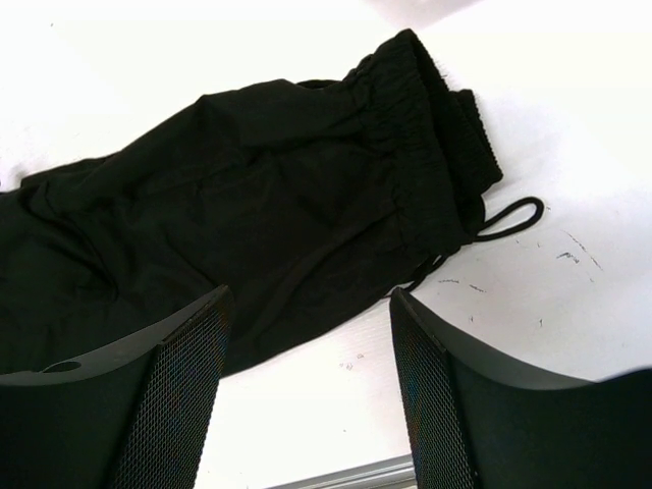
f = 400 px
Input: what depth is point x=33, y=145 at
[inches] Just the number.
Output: 14.7
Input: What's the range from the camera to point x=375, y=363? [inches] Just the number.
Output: 13.8
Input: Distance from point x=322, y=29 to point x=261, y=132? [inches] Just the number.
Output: 3.9
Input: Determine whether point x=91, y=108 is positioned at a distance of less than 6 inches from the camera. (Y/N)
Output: N
